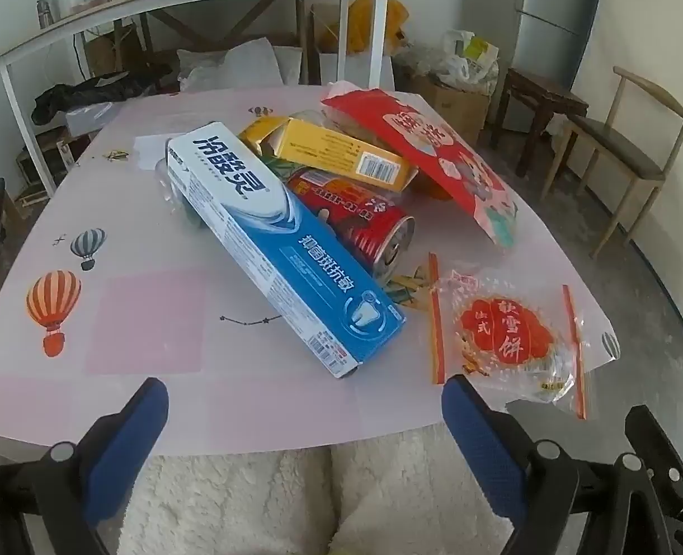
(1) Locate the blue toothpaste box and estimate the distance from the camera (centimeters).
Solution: column 282, row 244, 20 centimeters
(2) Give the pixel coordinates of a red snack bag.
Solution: column 444, row 160
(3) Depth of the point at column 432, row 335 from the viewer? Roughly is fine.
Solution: 23 centimeters
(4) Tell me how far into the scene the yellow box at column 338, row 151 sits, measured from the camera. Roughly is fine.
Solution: 24 centimeters
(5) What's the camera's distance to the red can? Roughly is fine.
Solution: 23 centimeters
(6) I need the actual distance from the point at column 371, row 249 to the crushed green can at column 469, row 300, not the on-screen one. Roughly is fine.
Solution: not in this picture
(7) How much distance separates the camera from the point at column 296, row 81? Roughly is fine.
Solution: 125 centimeters
